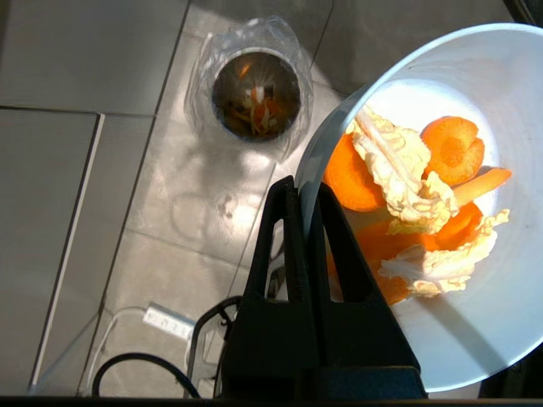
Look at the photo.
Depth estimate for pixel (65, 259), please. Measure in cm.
69.1 centimetres or so.
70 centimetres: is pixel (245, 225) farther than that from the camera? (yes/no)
Yes.
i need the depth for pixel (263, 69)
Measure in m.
Estimated at 0.869 metres.
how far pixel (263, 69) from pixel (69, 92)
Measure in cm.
Straight line: 48.0 centimetres.
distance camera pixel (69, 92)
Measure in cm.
Looks like 50.0 centimetres.
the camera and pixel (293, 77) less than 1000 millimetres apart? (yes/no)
Yes.
